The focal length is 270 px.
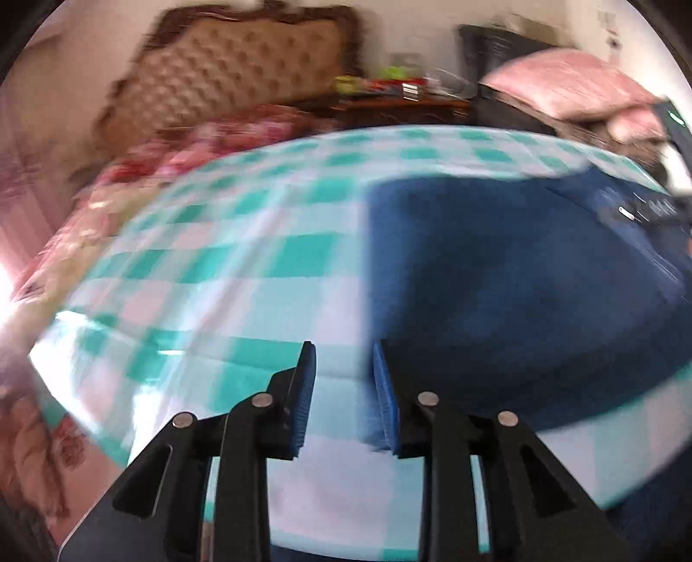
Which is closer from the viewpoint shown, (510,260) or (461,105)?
(510,260)

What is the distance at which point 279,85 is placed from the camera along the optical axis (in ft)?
3.658

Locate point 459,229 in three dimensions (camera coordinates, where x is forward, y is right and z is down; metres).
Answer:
(0.177, 0.083, -0.040)

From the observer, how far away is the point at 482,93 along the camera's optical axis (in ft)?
2.802

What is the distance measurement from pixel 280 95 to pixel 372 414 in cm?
155.6

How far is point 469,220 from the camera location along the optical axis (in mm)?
183

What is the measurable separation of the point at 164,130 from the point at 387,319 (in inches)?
74.59

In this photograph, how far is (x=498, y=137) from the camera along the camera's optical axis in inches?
14.95

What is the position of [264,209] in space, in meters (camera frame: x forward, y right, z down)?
(0.299, -0.096, -0.090)

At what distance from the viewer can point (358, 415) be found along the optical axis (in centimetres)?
12.3

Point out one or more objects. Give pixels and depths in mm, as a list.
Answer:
- checked tablecloth [242,259]: 235 mm

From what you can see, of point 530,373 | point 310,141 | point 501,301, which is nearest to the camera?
point 530,373

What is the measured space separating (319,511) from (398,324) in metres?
0.109

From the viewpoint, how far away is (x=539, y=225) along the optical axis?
170 millimetres

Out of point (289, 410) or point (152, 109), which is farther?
point (152, 109)

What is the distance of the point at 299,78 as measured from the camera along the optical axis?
1.083 meters

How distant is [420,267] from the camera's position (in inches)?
6.44

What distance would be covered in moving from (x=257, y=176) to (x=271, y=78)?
1.191m
